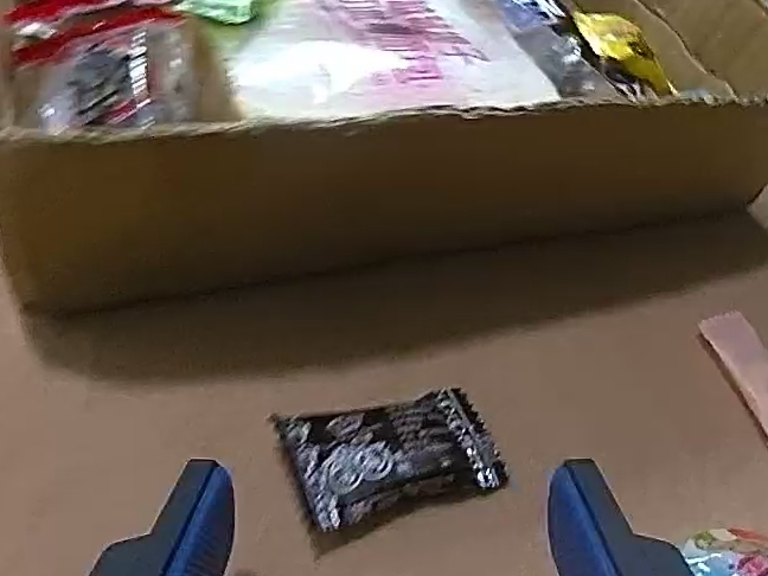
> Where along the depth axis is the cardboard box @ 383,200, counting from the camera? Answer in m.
0.170
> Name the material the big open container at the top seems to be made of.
Brown cardboard
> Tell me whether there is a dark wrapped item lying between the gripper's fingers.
Yes, there is.
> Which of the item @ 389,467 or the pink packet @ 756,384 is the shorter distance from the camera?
item @ 389,467
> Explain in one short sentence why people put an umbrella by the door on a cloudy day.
They want to remember to take it in case it rains.
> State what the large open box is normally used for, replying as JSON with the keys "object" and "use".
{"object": "box", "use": "storing or carrying things"}
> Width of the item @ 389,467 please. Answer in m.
0.024
